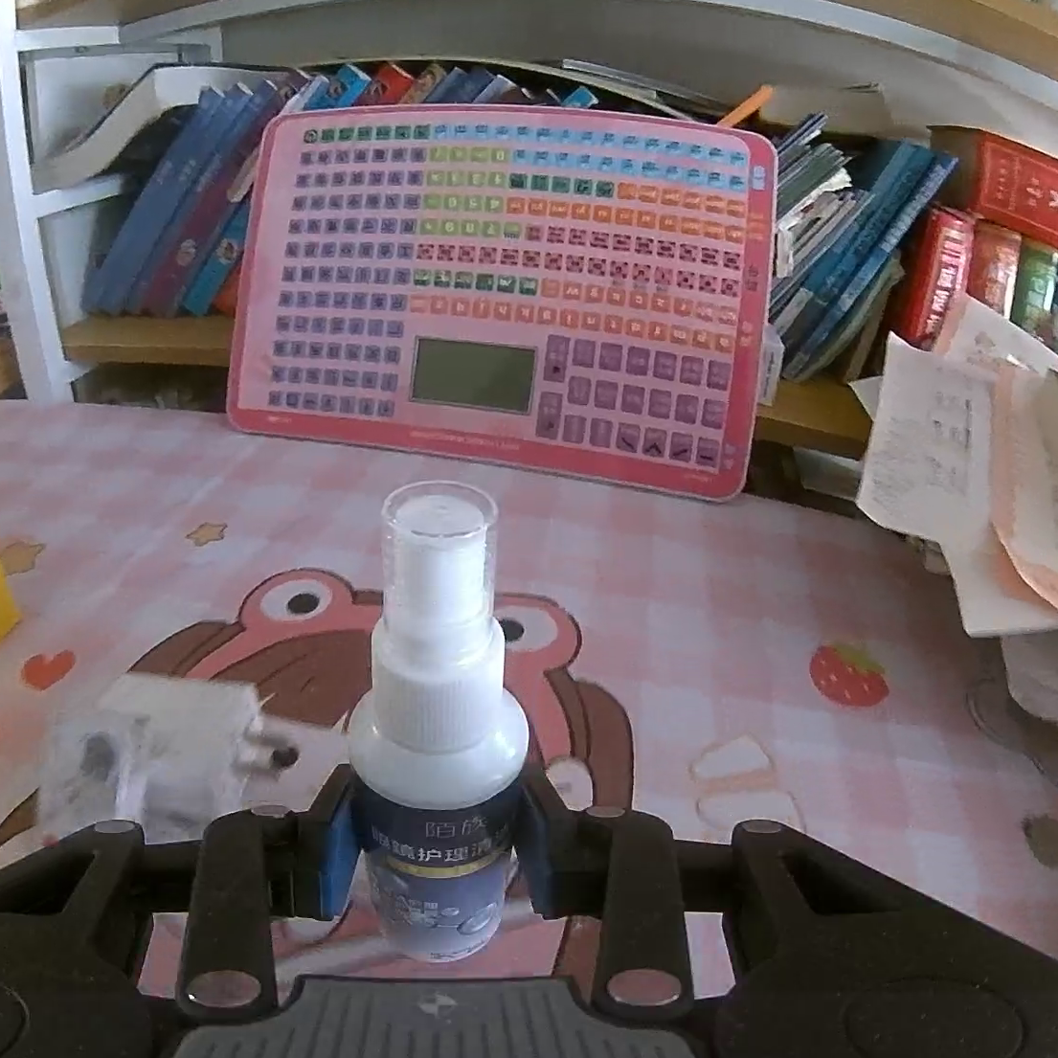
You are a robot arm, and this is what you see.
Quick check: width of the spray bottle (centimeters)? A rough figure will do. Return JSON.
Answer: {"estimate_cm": 3}
